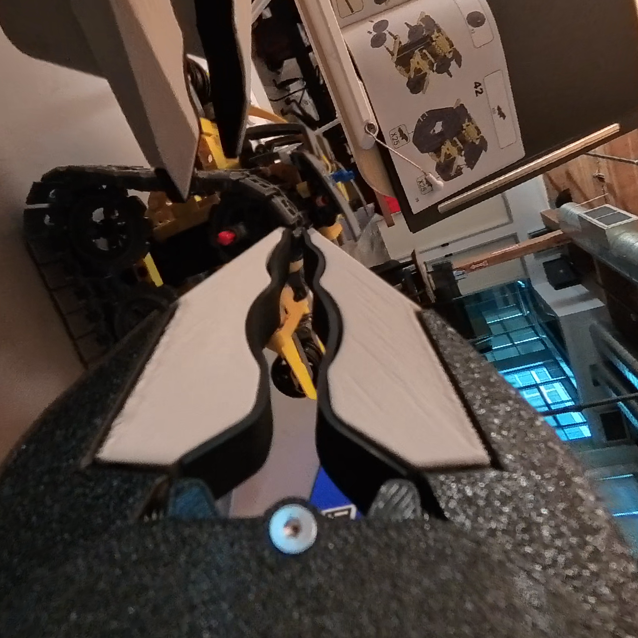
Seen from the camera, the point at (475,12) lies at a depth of 33.5 cm.
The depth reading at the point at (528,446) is 7.1 cm.
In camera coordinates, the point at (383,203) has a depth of 90.4 cm.
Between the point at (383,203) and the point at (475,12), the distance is 56.9 cm.
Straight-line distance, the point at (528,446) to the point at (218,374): 5.6 cm.
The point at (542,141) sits 40.0 cm from the camera.
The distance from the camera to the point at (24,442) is 6.7 cm.
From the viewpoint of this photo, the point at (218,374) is 8.0 cm away.
